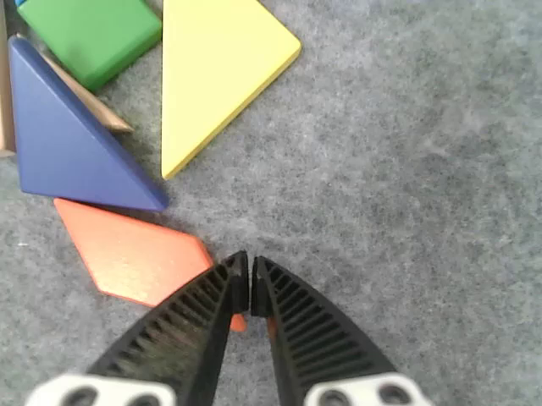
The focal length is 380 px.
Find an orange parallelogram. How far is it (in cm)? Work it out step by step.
Position in the image: (135, 258)
Opposite edges: (115, 295), (136, 219)
Apparent size = √((136 − 115)² + (295 − 219)²) = 79 px
Actual size ≈ 2.7 cm
Depth = focal length × actual size ÷ apparent size = 380 × 2.7 ÷ 79 = 13.0 cm
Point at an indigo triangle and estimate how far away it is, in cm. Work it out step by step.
Position in the image: (67, 144)
Opposite edges: (20, 184), (95, 117)
Apparent size = √((95 − 20)² + (184 − 117)²) = 101 px
Actual size ≈ 3.5 cm
Depth = focal length × actual size ÷ apparent size = 380 × 3.5 ÷ 101 = 13.2 cm
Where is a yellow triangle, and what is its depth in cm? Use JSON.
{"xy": [212, 75], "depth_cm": 14.1}
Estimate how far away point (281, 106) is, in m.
0.144
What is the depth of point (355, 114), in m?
0.145
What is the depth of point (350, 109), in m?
0.145
